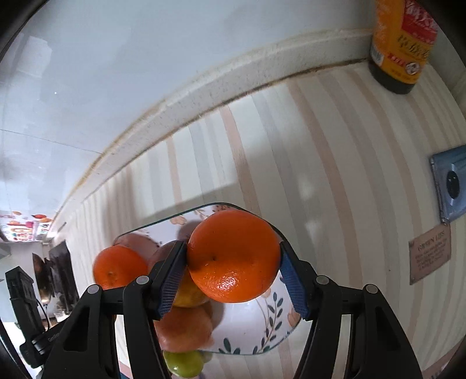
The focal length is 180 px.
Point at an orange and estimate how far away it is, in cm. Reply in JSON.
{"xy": [233, 249], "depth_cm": 9.7}
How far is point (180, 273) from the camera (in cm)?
9.7
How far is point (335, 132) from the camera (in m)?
0.143
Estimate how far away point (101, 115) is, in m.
0.156
